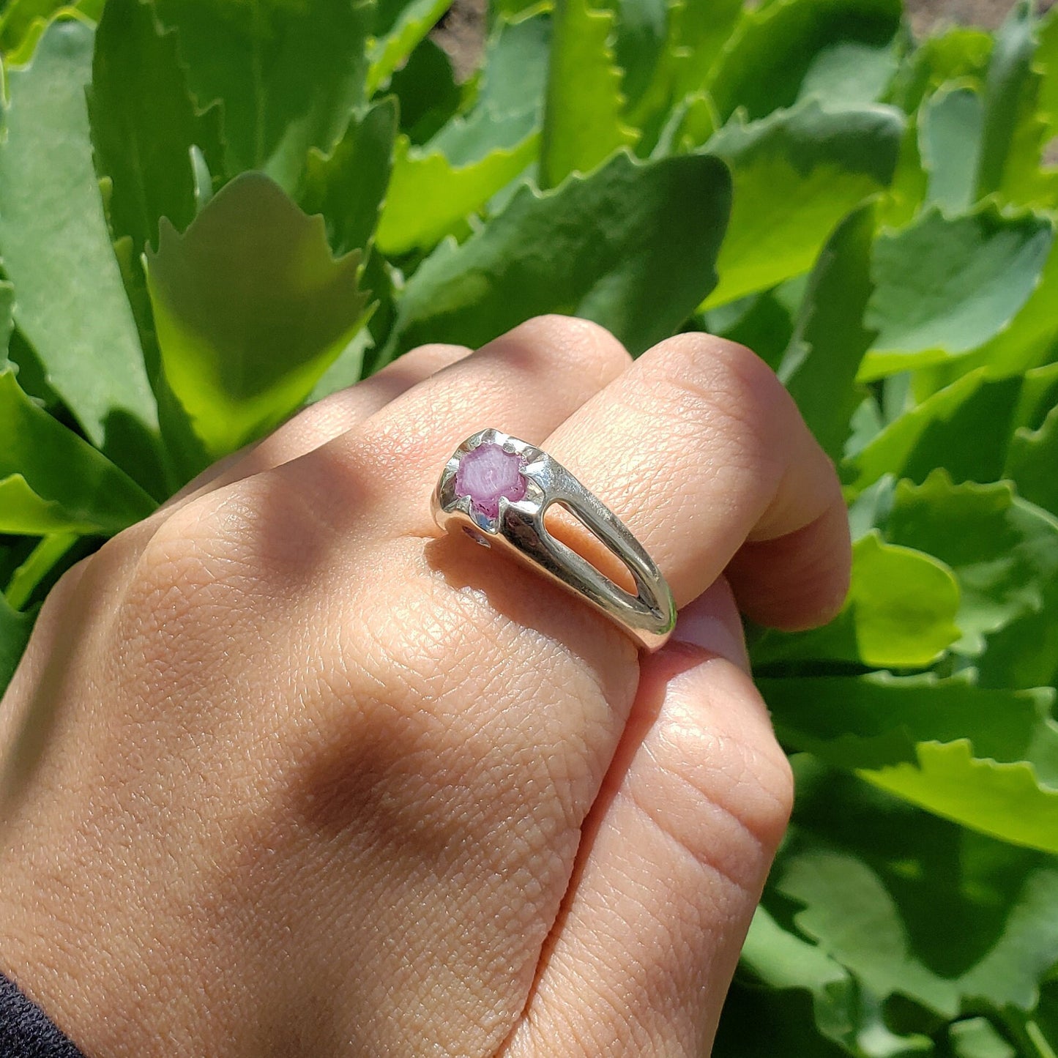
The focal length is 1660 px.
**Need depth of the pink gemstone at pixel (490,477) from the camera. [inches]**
5.2 inches or so.

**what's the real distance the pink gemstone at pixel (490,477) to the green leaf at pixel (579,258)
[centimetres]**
Just about 4.8 centimetres.

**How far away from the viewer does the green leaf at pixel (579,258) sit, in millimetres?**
173 millimetres, roughly.

